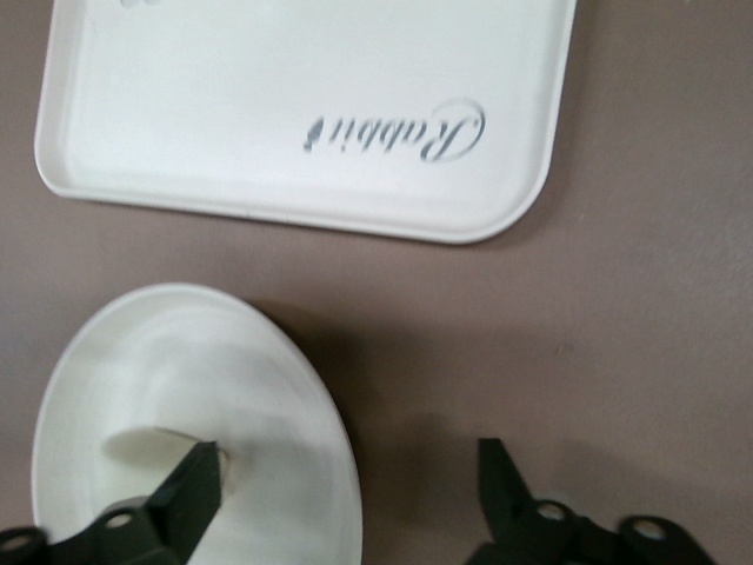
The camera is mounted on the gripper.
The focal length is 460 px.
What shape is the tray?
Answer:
Rectangle with rounded corners
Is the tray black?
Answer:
No, the tray is white.
Checking alignment with the plate seen at [200, 377]: does the arm go left or right? Reply in plain English.
Answer:
With respect to the fingers, the plate seen at [200, 377] is located on the left.
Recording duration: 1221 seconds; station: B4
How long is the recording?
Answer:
The recording is 1221 seconds long.
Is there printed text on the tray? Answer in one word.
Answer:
Yes
